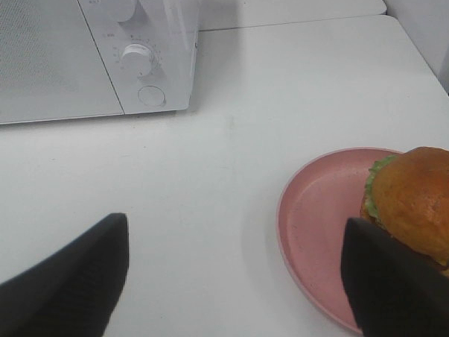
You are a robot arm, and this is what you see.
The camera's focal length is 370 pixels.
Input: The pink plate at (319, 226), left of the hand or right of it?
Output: right
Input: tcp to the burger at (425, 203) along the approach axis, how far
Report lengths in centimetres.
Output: about 15 cm
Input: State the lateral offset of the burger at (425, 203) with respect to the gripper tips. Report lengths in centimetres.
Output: right: 14 cm
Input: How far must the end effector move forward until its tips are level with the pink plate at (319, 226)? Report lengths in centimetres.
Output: about 23 cm
